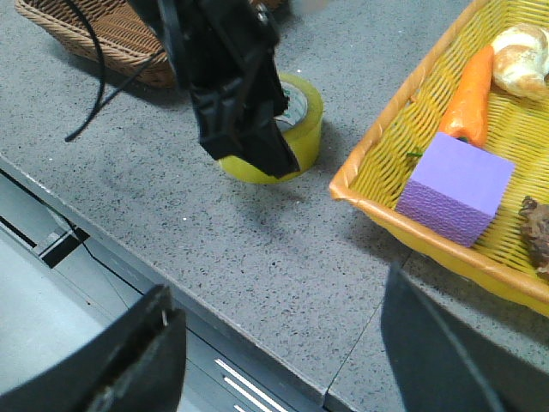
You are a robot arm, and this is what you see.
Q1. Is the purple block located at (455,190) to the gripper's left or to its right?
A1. right

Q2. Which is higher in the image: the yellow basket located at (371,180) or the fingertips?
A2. the yellow basket located at (371,180)

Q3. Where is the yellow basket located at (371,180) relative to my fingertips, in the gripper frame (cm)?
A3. right 7.3 cm, down 3.4 cm, forward 21.8 cm

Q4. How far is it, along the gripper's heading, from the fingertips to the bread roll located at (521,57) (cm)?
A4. 34.0 cm

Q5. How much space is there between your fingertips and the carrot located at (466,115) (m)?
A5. 0.329 m

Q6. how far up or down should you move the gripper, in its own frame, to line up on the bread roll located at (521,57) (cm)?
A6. up 5.1 cm

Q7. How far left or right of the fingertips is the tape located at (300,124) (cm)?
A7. right 2.1 cm

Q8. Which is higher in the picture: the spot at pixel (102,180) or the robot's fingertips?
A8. the spot at pixel (102,180)

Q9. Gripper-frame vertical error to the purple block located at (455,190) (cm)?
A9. down 2.9 cm

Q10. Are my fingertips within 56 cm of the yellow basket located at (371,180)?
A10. yes

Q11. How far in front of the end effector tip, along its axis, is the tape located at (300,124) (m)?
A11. 0.277 m

